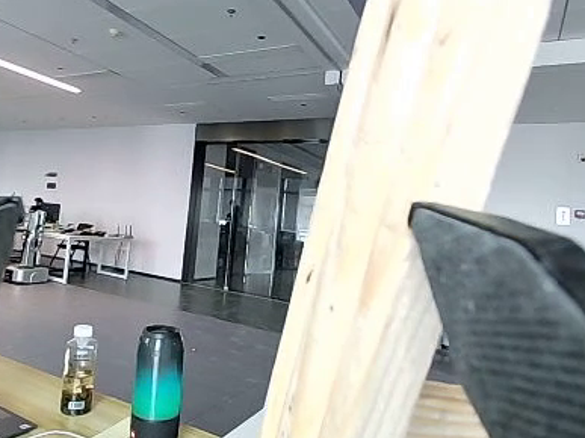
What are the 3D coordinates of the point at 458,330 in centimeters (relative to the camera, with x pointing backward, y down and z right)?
(-8.1, 1.8, 2.7)

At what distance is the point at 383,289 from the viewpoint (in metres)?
0.115

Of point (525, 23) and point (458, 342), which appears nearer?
point (458, 342)

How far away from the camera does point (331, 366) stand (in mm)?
127

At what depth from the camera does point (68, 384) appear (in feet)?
3.052

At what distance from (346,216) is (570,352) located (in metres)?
0.065

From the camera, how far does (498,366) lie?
0.073m

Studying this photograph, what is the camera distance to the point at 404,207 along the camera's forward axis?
10.2 centimetres

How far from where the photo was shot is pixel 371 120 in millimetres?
115

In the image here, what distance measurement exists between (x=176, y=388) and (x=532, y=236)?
2.803ft

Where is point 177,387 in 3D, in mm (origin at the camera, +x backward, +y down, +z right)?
(-831, 309, -211)

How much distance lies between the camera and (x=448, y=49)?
108mm

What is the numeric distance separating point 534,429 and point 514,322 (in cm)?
1.4

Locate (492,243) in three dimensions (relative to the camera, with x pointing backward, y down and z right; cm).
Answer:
(-7.4, 0.4, 2.9)

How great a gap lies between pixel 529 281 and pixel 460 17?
0.064 m

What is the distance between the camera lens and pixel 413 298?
11.3 cm

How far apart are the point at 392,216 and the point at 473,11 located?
46 mm

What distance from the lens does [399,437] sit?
13.0 cm
